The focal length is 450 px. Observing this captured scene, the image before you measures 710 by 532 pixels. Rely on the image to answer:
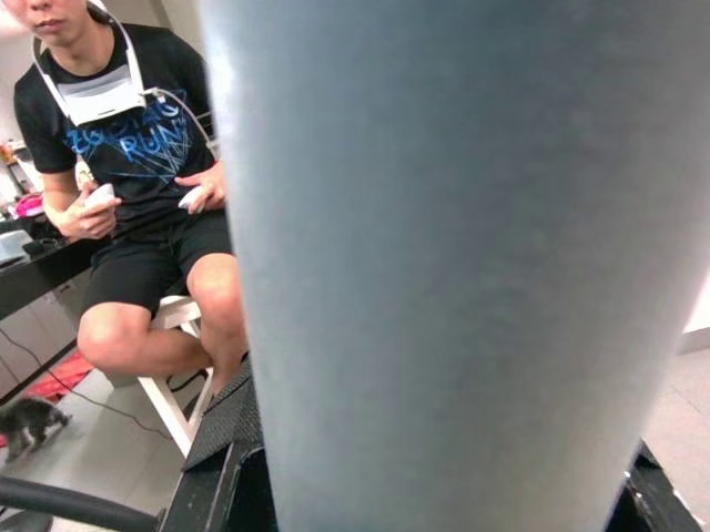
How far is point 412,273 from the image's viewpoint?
0.048 m

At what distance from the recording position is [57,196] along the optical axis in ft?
3.534

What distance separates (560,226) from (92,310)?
1.034 metres

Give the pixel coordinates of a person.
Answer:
[143,166]

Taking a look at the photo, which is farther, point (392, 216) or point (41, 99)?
point (41, 99)

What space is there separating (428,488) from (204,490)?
3.0cm

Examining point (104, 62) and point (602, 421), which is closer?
point (602, 421)

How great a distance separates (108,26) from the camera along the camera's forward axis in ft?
3.218

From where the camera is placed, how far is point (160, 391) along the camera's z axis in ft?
3.446

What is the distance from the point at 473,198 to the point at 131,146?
1.169m

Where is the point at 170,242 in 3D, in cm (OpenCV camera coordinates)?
(-46.0, -5.2, 112.1)

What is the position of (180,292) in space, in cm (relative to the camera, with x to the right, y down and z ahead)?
(-41.7, 7.0, 107.4)

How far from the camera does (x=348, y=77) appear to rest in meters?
0.043

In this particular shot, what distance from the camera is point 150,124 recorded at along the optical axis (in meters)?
1.048

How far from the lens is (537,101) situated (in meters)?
0.041

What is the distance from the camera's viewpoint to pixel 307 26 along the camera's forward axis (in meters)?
0.043
